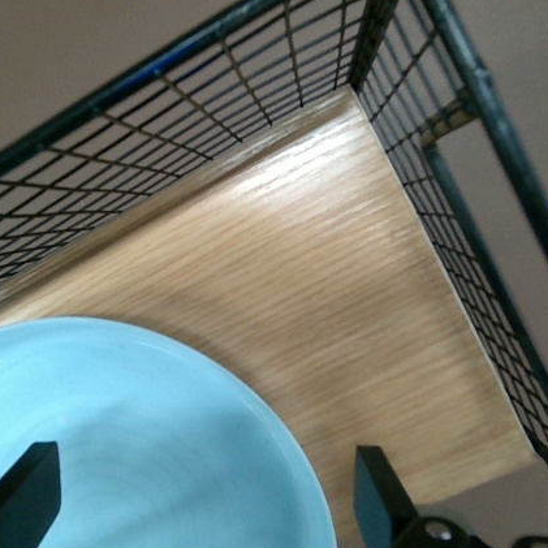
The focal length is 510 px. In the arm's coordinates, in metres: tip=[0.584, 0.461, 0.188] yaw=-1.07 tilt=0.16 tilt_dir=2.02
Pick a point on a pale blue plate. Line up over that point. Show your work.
Pale blue plate: pixel (191, 488)
Where the gripper would land: (225, 428)
Offset right in the picture ≈ -0.014 m
Offset up in the picture ≈ -0.025 m
Picture right, in the arm's axes = (cos(yaw), sin(yaw)) = (cos(-1.07), sin(-1.07)) = (0.480, -0.877)
Picture up, in the arm's axes = (-sin(yaw), cos(yaw)) = (0.877, 0.480)
Move = offset right × picture right + offset up × picture up = -0.014 × (0.480, -0.877) + (-0.025) × (0.877, 0.480) = (-0.029, 0.000) m
Goal = tip + move = (0.584, 0.461) + (-0.029, 0.000) = (0.555, 0.461) m
Distance to move = √((-0.029)² + 0.000²) = 0.029 m
Already lined up (within 0.02 m)? 0.029 ≥ 0.02, so no
